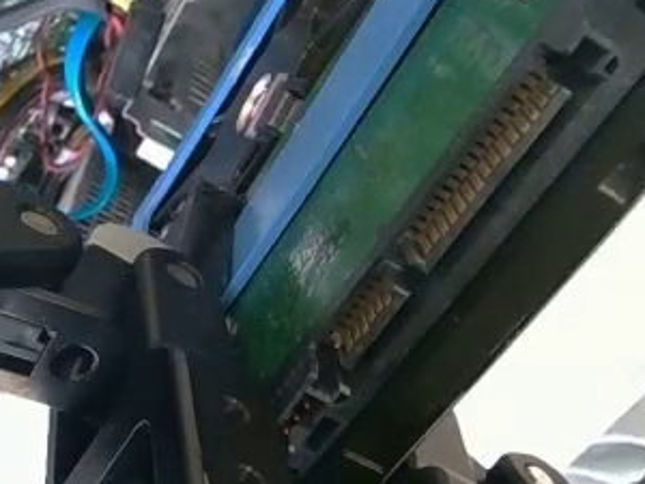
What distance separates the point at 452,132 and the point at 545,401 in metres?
0.459

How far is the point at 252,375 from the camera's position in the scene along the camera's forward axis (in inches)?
4.00

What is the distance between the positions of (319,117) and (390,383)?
4.5cm

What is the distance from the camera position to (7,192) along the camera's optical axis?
110mm

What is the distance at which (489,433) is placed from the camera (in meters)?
0.539

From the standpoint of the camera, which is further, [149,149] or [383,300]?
[149,149]

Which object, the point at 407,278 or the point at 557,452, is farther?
the point at 557,452

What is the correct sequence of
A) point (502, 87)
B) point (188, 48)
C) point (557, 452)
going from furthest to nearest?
point (557, 452)
point (188, 48)
point (502, 87)

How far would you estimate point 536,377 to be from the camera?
1.706ft

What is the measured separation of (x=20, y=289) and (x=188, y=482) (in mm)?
40

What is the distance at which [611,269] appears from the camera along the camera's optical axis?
1.601ft

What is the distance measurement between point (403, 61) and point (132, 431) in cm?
6.2

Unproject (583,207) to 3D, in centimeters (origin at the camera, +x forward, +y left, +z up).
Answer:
(9.6, -2.8, 0.4)

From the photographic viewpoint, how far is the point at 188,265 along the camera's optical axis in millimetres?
118

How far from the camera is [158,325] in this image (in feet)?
0.324

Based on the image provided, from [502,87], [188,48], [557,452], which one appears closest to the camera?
[502,87]

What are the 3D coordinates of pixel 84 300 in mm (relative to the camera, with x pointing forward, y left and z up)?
(110, 31, -8)

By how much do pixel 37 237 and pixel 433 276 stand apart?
0.050m

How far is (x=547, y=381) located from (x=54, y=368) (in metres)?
0.455

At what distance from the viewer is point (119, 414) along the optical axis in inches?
3.90

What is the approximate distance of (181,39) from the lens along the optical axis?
0.253 m

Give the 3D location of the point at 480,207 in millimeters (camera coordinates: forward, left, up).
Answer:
(98, -18, 4)
